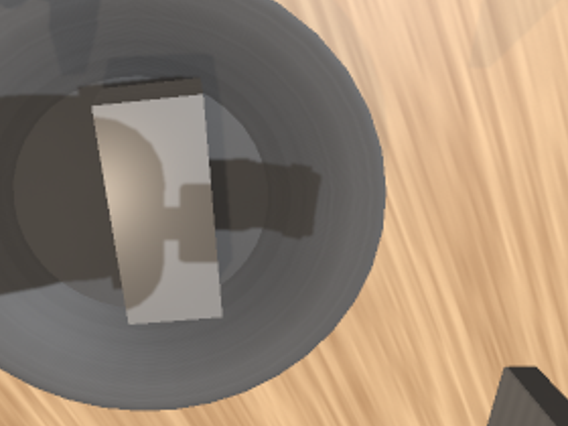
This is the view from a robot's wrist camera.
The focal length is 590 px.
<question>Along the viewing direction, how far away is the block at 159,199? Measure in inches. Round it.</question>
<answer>Around 7 inches.</answer>
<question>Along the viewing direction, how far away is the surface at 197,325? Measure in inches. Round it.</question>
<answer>Around 9 inches.</answer>
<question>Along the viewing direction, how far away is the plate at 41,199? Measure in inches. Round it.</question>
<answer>Around 7 inches.</answer>
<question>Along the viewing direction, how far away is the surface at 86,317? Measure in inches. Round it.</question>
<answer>Around 8 inches.</answer>
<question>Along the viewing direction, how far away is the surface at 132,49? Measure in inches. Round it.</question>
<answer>Around 7 inches.</answer>
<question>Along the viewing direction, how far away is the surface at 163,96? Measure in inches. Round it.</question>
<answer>Around 6 inches.</answer>
